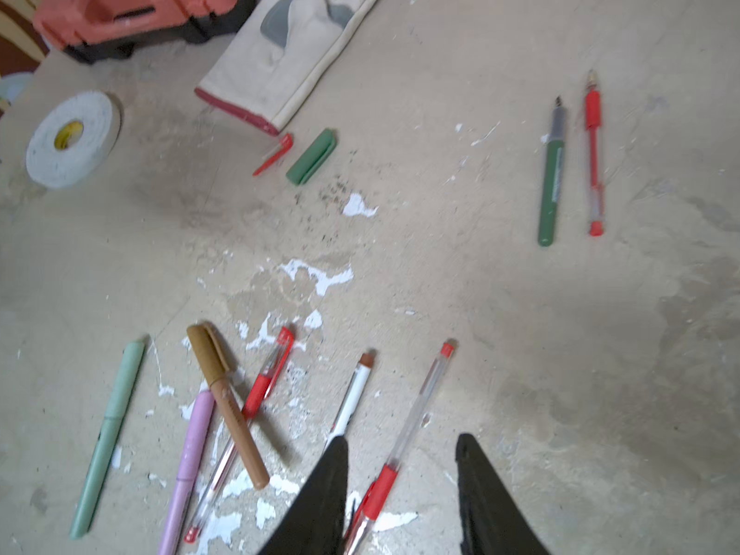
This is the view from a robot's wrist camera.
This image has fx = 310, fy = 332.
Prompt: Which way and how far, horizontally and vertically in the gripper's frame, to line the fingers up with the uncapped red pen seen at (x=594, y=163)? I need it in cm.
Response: 14.5 to the right; 5.4 up

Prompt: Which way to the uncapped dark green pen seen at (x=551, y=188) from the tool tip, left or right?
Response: right

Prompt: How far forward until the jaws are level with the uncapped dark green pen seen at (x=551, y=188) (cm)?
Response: 17.3

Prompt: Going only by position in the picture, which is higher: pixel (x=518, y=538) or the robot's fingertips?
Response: the robot's fingertips

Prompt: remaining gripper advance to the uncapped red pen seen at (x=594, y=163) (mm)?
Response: 184

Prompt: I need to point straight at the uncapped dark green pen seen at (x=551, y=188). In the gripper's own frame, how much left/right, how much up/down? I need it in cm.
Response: 11.1 to the right; 4.0 up

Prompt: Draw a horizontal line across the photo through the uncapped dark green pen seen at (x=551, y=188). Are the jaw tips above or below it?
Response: below

